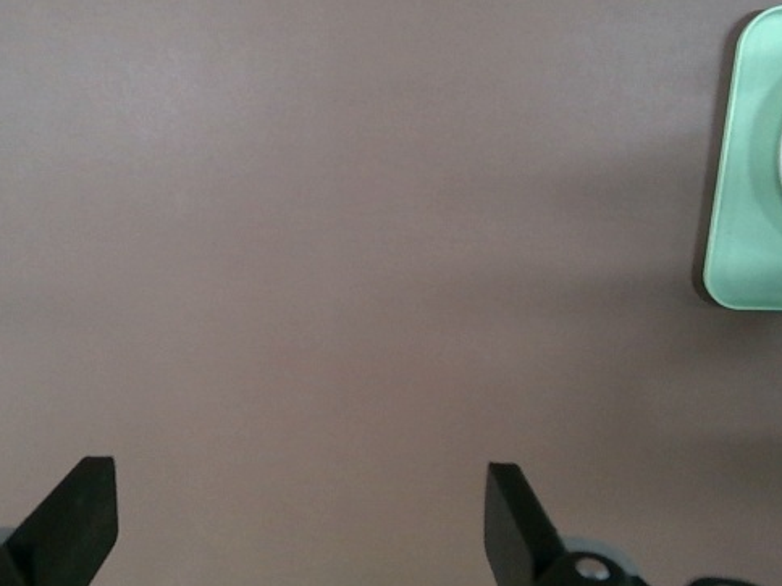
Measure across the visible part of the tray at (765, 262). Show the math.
Physical span ≈ 26.7 cm
Opposite edges: (777, 7), (777, 309)
Span in the image = 309 - 7 = 302 px
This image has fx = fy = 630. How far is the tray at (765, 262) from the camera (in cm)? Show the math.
Depth = focal length · physical span / span in the image = 630 · 26.7 / 302 = 55.7 cm
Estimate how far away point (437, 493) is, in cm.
62.7
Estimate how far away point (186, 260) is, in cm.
59.1
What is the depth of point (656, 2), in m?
0.535
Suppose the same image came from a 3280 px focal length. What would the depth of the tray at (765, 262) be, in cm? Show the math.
Depth = focal length · physical span / span in the image = 3280 · 26.7 / 302 = 290.0 cm
